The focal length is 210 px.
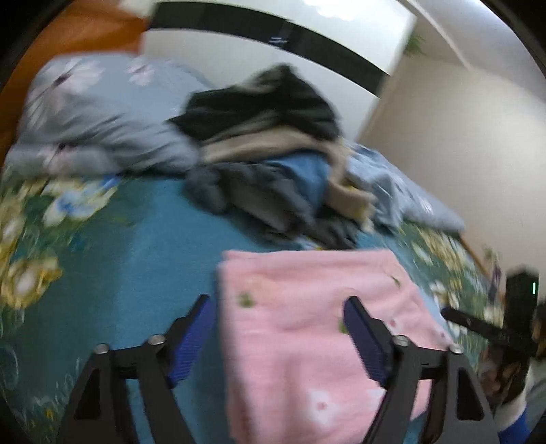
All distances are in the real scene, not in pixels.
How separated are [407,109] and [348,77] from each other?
1549 millimetres

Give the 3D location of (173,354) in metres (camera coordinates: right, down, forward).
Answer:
(-0.039, 0.044, 0.064)

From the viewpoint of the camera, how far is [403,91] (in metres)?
2.166

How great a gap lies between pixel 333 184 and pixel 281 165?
100mm

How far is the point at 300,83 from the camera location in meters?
0.326

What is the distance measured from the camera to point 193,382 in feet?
0.478

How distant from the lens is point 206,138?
373mm

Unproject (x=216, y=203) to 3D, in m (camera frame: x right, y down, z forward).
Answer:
(-0.100, -0.060, 0.334)

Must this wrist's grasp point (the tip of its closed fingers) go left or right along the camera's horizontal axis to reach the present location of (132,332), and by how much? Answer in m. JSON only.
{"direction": "left", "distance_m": 0.140}

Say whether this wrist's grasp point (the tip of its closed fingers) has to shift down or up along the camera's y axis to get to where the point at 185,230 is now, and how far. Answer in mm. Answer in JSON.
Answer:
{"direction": "up", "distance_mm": 48}

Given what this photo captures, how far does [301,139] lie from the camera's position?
1.121 ft

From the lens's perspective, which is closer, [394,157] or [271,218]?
[271,218]

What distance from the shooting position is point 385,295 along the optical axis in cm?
20.9

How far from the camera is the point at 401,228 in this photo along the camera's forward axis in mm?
559

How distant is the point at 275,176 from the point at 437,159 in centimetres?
254.7

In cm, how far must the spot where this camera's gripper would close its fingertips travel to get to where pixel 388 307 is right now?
14.5

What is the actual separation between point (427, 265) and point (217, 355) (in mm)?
536

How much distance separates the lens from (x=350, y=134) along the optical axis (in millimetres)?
1784

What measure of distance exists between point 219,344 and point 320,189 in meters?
0.294

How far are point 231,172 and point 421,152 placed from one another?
273.9 centimetres

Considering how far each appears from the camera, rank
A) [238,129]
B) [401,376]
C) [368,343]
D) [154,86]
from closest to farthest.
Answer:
[401,376] < [368,343] < [238,129] < [154,86]

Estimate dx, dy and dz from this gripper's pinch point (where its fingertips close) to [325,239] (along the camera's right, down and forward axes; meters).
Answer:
(0.088, -0.035, 0.237)

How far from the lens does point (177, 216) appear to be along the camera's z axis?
29.6cm

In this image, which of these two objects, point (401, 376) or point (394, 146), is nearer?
point (401, 376)

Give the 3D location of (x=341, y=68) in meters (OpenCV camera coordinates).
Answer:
(0.562, -1.474, 1.294)

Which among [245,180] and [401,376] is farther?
[245,180]

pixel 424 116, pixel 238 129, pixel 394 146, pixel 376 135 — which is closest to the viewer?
pixel 238 129
